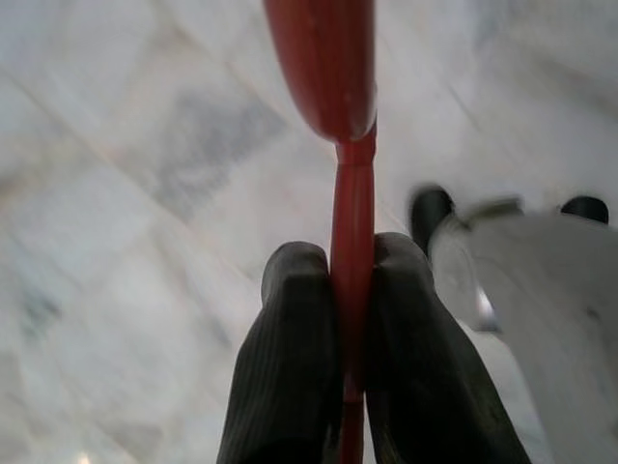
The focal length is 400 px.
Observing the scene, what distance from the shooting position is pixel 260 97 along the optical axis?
0.615 metres

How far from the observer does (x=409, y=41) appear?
577 mm

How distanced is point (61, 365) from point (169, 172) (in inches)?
17.27

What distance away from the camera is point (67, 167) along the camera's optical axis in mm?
682

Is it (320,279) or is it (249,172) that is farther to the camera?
(249,172)

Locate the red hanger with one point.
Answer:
(332, 68)

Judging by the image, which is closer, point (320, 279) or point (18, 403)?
point (320, 279)

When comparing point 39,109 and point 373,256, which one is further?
point 39,109

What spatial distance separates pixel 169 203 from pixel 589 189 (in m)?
0.660

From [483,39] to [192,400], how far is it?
0.758 metres

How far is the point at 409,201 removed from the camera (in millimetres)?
611

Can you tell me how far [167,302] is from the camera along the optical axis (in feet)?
2.274

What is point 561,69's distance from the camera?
55.8cm

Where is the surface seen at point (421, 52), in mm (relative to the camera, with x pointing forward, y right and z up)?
(578, 161, 266)

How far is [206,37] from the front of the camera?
612 millimetres

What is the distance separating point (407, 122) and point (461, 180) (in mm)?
121

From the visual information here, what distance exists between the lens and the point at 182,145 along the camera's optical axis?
645 millimetres

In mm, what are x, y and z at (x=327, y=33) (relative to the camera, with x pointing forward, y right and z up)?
(66, 3, 34)
